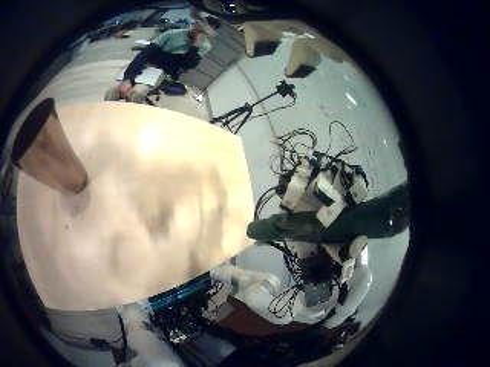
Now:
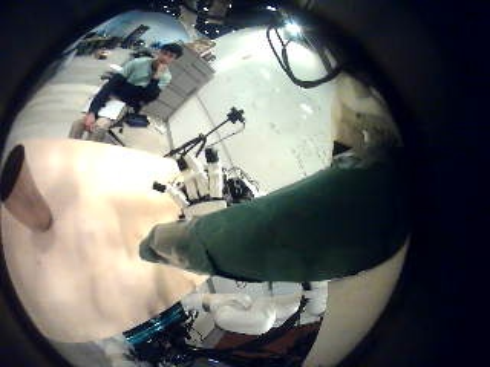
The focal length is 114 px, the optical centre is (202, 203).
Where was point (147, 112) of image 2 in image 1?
[184, 81]
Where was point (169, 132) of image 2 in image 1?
[208, 101]
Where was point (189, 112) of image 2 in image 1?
[229, 82]
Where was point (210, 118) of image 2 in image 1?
[254, 90]
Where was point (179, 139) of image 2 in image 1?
[219, 109]
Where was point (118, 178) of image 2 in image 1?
[162, 139]
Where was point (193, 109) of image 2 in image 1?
[234, 79]
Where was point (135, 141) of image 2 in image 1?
[173, 109]
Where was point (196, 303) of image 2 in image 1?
[225, 276]
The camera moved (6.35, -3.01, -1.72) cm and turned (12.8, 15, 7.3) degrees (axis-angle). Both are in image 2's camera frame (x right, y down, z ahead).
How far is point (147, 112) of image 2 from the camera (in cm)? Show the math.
Match in image 1: (184, 81)
Lens distortion: too large to triangulate
Depth ≈ 163.1 cm
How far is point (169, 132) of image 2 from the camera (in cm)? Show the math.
Match in image 1: (208, 101)
Lens distortion: too large to triangulate
Depth ≈ 188.0 cm
